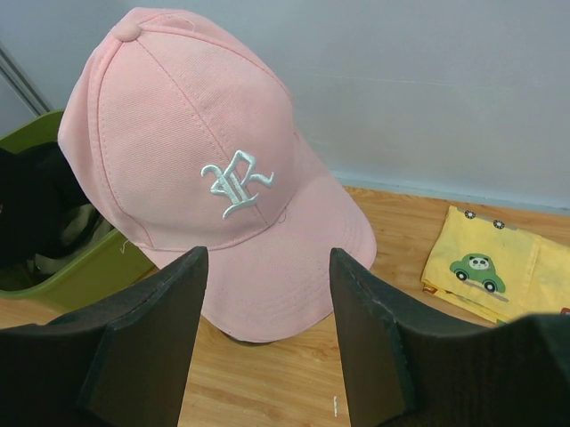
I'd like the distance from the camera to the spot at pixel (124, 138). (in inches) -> 7.9
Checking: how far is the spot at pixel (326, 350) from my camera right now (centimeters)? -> 54.5
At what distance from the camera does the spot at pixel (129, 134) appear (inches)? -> 7.9
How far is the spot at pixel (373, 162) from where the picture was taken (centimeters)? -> 69.9
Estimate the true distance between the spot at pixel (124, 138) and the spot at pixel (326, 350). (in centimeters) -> 46.2
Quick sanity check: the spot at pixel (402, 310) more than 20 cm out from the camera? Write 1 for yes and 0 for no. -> 0
